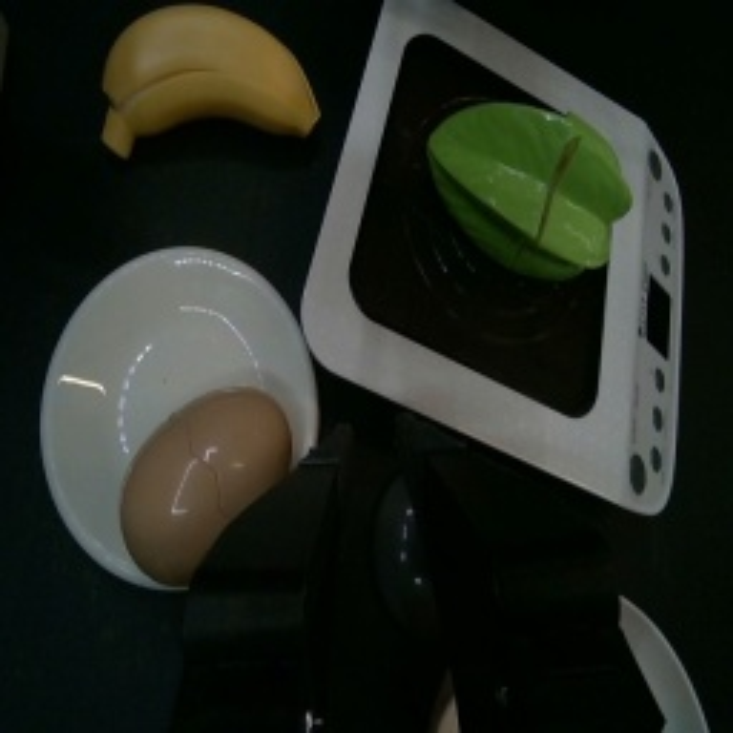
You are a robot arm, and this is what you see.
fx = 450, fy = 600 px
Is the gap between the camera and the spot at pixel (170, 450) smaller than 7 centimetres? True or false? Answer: False
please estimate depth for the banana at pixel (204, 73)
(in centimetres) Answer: 18.8
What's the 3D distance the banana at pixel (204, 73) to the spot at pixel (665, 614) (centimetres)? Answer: 28.2
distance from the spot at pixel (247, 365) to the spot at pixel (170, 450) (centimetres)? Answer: 4.7
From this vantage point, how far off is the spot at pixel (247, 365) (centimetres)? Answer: 18.4
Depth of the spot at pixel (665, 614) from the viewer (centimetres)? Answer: 21.4
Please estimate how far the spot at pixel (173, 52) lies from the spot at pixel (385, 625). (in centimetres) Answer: 19.9
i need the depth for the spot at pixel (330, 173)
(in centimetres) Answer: 21.6
